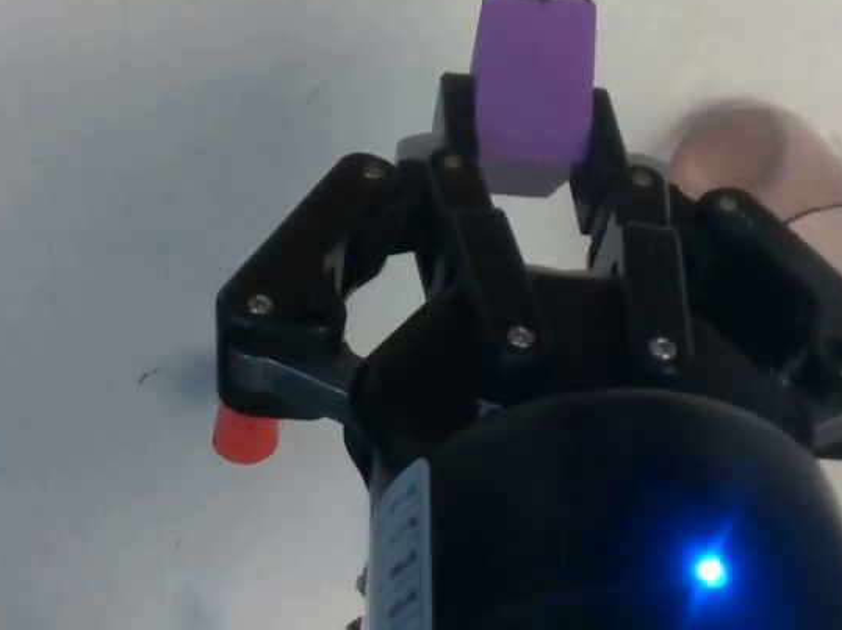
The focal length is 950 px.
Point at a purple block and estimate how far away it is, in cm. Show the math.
Position in the image: (532, 55)
Opposite edges: (476, 91), (592, 96)
Size in pixels = √((592 - 476)² + (96 - 91)²) = 116 px
Real size ≈ 2.5 cm
Depth = focal length · real size / size in pixels = 950 · 2.5 / 116 = 20.5 cm
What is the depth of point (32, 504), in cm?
52.2
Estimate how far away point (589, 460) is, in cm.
11.4
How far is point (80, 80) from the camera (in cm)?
38.4
